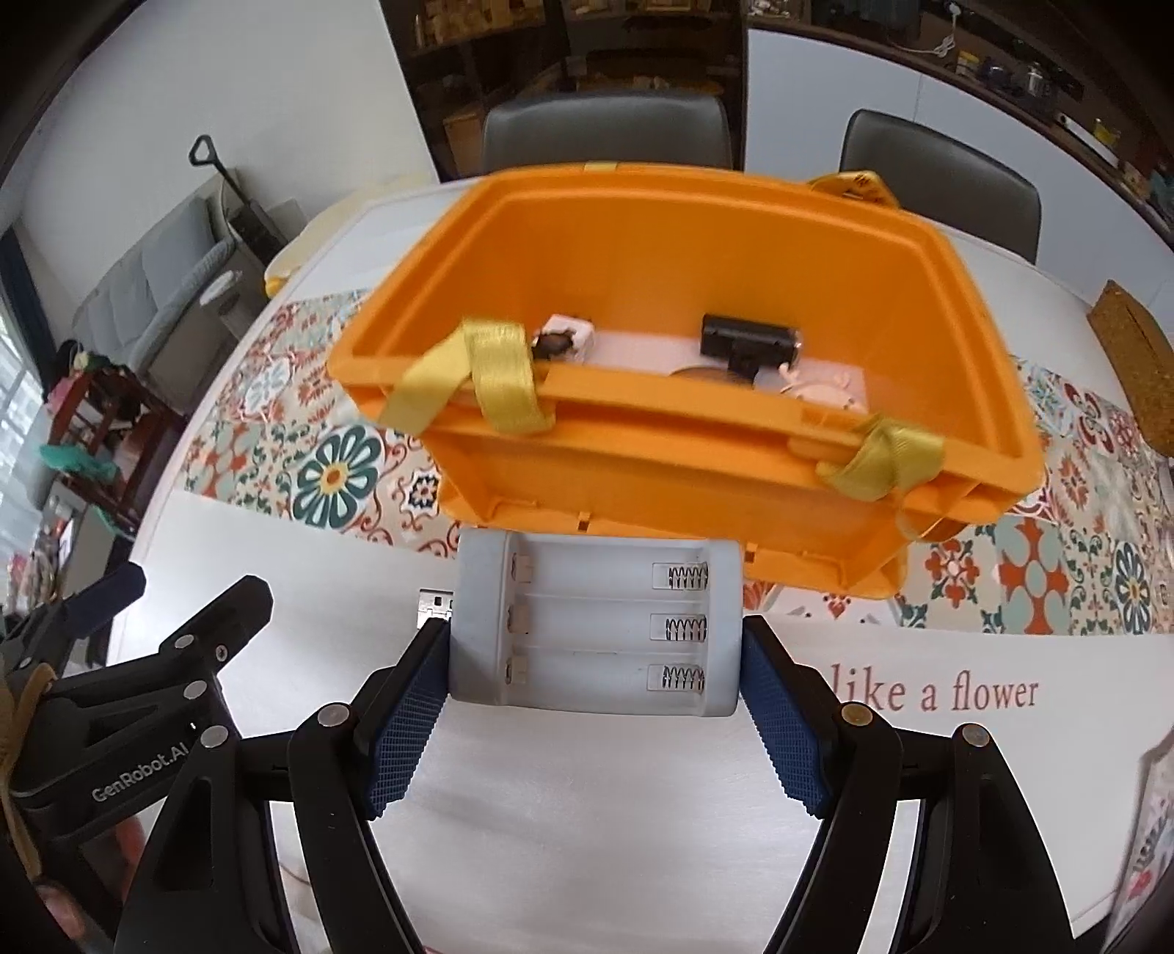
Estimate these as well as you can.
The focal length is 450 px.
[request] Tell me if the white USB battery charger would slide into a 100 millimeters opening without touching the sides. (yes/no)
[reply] yes
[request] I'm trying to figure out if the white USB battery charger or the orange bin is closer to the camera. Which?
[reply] the white USB battery charger
